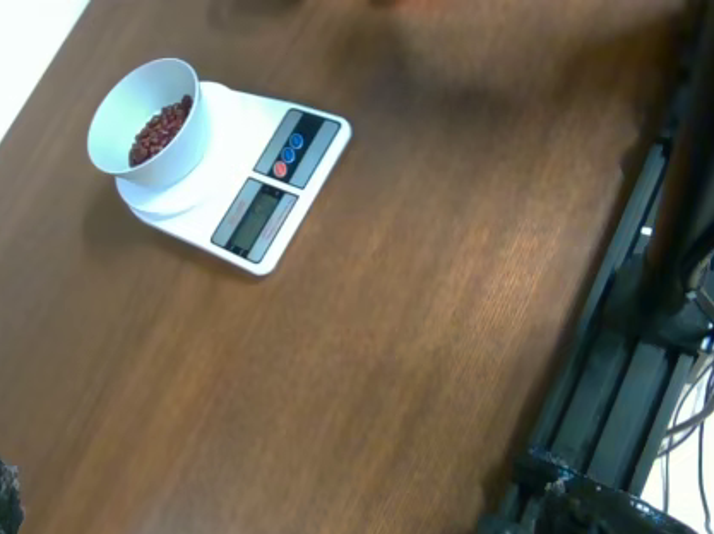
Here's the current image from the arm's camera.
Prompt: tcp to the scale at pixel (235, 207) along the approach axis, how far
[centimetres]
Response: 40.0 centimetres.

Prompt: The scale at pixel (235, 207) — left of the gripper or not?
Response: Yes.

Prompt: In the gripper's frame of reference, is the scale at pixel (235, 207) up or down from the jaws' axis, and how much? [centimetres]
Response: Down: 6.1 centimetres.

